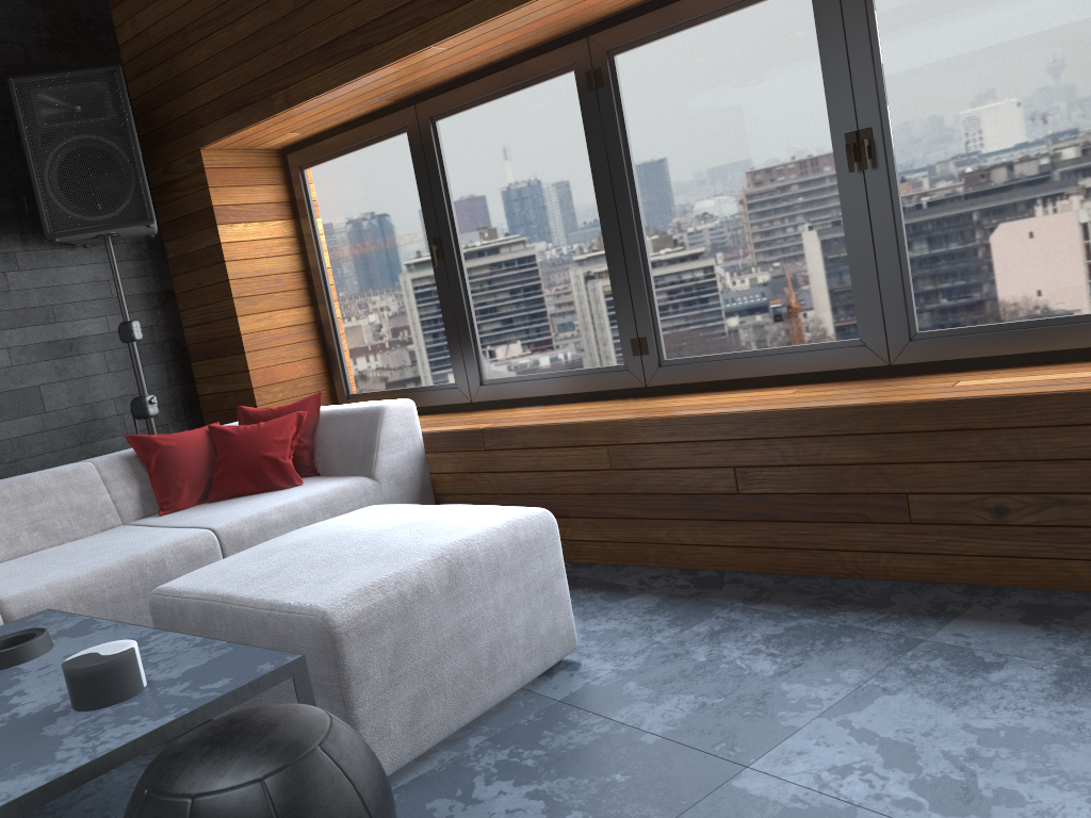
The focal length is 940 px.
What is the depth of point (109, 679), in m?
1.68
